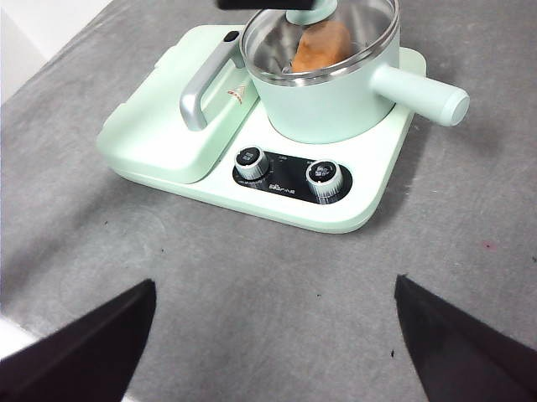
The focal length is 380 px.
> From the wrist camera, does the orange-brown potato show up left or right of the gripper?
The orange-brown potato is positioned to the gripper's right.
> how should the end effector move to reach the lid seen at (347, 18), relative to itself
To touch the lid seen at (347, 18), the robot must shift its gripper 73 millimeters to the right, 104 millimeters up and 322 millimeters forward.
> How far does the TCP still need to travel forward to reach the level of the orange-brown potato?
Projected onto the approach axis, the distance from the fingertips to the orange-brown potato comes to 296 millimeters.
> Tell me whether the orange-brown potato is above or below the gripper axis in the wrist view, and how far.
In the wrist view, the vertical jog that puts the tool tip in line with the orange-brown potato is 82 millimeters up.
